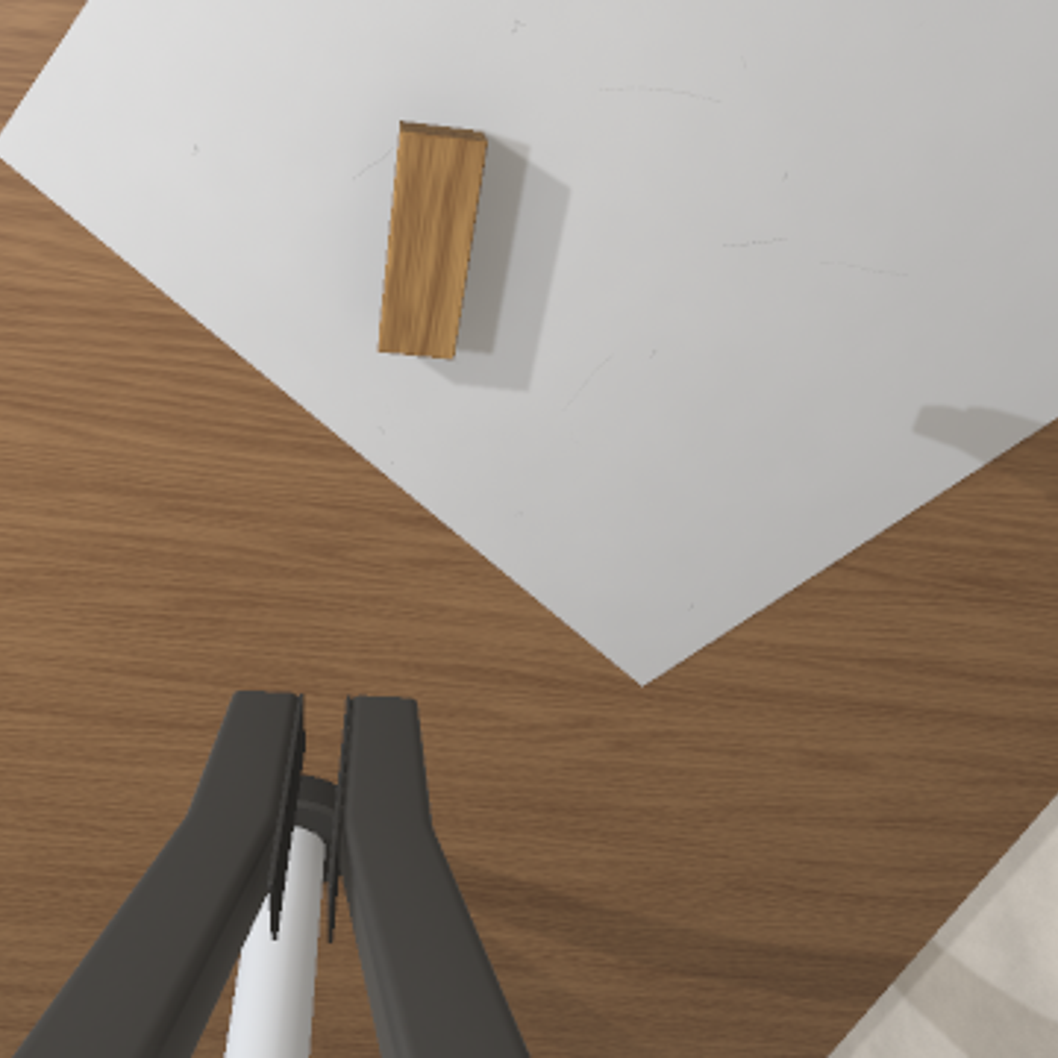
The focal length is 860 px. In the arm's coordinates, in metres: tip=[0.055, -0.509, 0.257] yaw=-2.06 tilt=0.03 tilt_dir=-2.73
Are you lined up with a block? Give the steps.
Block: pixel (430, 239)
Going straight down, the gripper lands at: (369, 225)
Error right in the image ≈ 0.024 m
Error up in the image ≈ 0.002 m
Image right, in the arm's axes = (cos(yaw), sin(yaw)) = (cos(-2.06), sin(-2.06)) = (-0.470, -0.883)
Image up, in the arm's axes = (-sin(yaw), cos(yaw)) = (0.883, -0.470)
Move = error right × image right + error up × image up = 0.024 × (-0.470, -0.883) + 0.002 × (0.883, -0.470) = (-0.010, -0.022) m
Target = tip + move = (0.055, -0.509) + (-0.010, -0.022) = (0.045, -0.531) m
Distance to move = √((-0.010)² + (-0.022)²) = 0.024 m
Lined up (within 0.02 m)? 0.024 ≥ 0.02, so no
